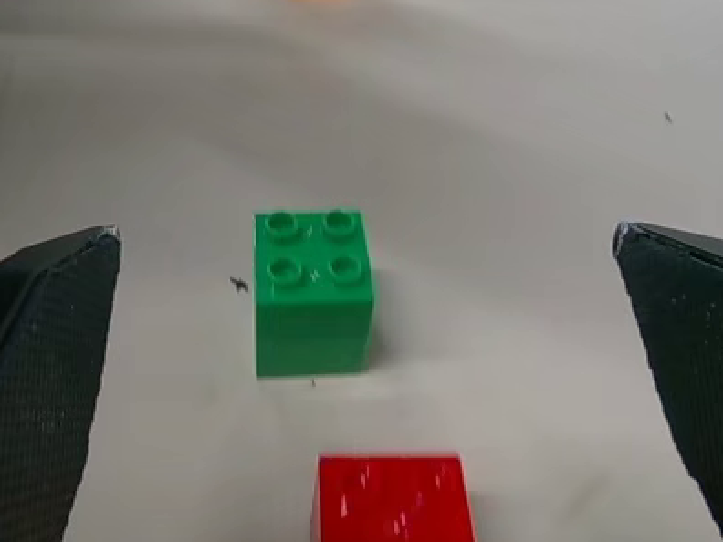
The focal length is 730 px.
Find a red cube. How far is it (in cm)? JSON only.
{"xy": [393, 521], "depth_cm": 14.1}
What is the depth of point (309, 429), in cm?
18.9
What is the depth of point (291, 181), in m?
0.249
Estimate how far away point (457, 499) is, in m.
0.144
